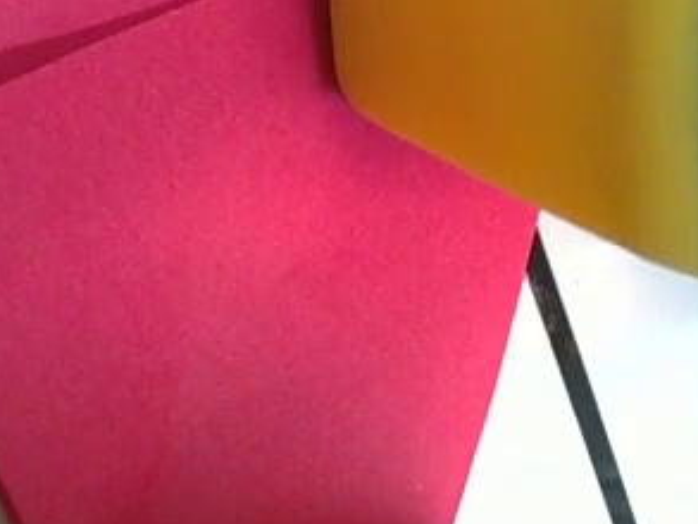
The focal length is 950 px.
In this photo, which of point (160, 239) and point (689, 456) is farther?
point (689, 456)

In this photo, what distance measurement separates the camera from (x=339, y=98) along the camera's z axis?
0.289ft

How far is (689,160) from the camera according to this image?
59 millimetres

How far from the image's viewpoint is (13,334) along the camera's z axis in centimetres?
7.2

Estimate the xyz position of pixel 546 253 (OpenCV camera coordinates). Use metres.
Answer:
(0.023, -0.001, 0.107)

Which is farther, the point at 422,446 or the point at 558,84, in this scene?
the point at 422,446

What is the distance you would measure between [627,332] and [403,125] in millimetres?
51

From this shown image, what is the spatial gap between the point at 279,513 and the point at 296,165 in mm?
31

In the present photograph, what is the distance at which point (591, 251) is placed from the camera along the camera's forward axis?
11.1 cm

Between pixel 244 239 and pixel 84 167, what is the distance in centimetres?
1.5

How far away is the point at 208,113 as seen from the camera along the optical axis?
0.081m

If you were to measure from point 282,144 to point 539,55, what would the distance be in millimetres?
28

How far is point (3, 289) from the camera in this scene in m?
0.072

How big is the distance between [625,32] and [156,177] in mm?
39

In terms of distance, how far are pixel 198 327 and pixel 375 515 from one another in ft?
0.089

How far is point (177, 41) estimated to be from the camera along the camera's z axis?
0.079 meters

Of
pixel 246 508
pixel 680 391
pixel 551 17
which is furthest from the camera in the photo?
pixel 680 391

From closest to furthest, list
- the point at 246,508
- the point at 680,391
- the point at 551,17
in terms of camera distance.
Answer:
the point at 551,17
the point at 246,508
the point at 680,391

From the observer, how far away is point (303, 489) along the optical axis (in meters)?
0.088

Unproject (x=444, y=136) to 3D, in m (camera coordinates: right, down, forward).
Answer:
(0.008, -0.010, 0.075)

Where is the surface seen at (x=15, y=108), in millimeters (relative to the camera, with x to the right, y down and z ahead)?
(-24, -11, 72)

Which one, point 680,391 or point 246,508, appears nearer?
point 246,508

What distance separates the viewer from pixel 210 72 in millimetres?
81
